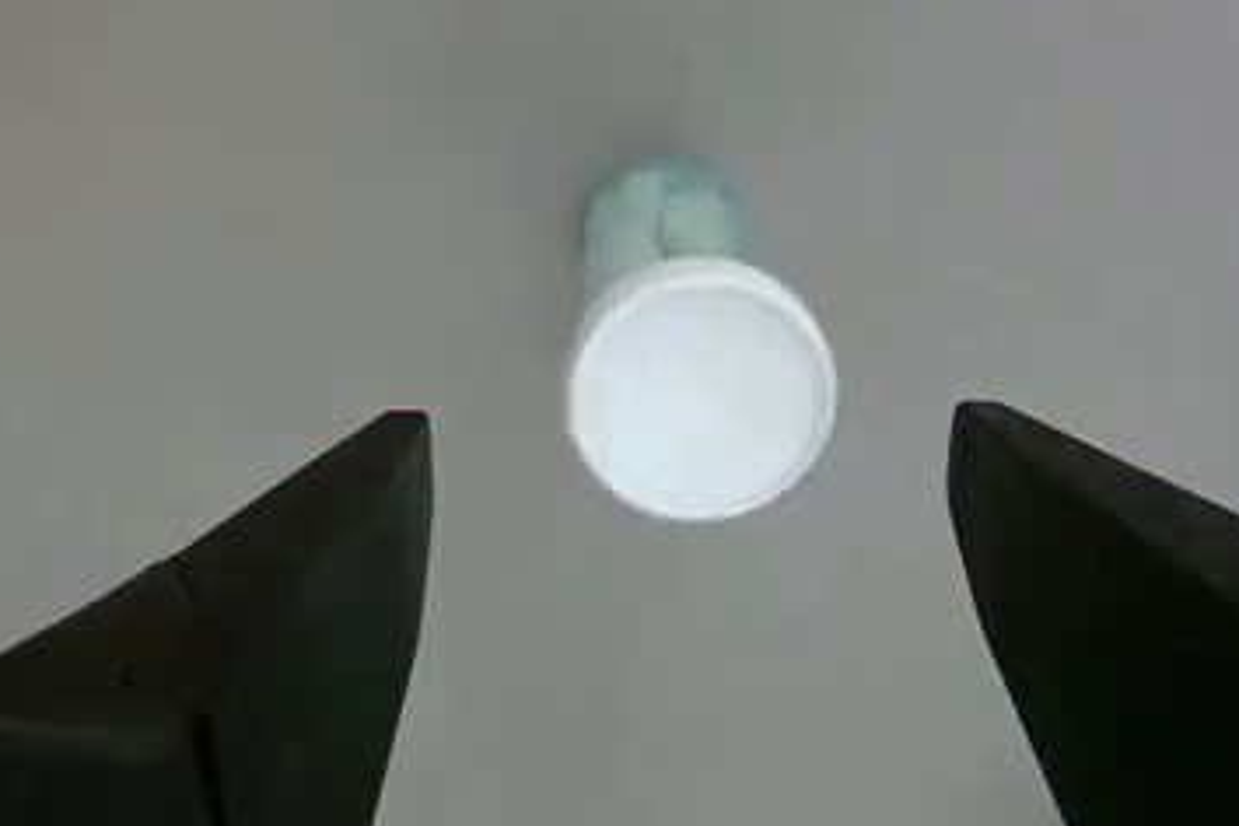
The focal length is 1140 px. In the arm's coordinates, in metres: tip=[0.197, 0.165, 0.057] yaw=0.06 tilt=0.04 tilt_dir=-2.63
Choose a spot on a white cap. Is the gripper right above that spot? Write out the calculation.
White cap: at (701, 372)
Going straight down, the gripper lands at: (709, 403)
Gap right in the picture ≈ -0.001 m
Gap up in the picture ≈ 0.003 m
Picture right, in the arm's axes = (cos(yaw), sin(yaw)) = (cos(0.06), sin(0.06)) = (0.998, 0.060)
Picture up, in the arm's axes = (-sin(yaw), cos(yaw)) = (-0.060, 0.998)
Move = gap right × picture right + gap up × picture up = -0.001 × (0.998, 0.060) + 0.003 × (-0.060, 0.998) = (-0.001, 0.003) m
New position = tip + move = (0.197, 0.165) + (-0.001, 0.003) = (0.196, 0.168) m
Distance to move = √((-0.001)² + 0.003²) = 0.003 m
Lined up (within 0.02 m)? 0.003 < 0.02, so yes
